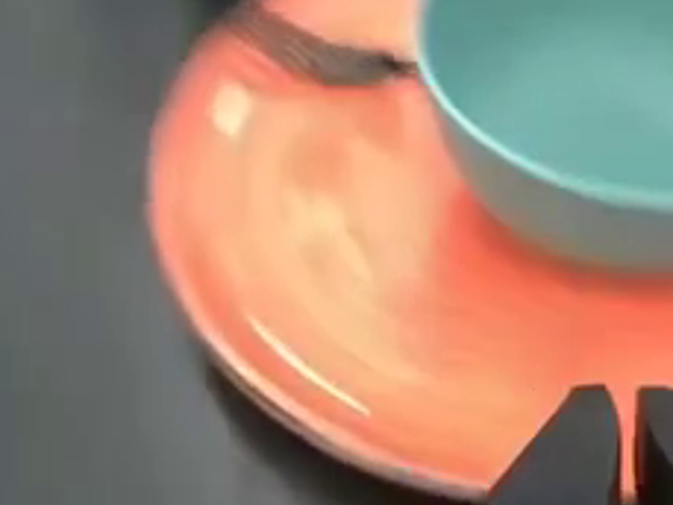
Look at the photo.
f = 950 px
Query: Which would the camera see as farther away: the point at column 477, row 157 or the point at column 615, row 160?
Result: the point at column 615, row 160
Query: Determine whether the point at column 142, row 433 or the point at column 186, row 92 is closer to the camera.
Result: the point at column 142, row 433
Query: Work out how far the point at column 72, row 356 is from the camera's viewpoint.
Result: approximately 0.32 m
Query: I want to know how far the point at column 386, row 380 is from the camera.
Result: approximately 0.28 m
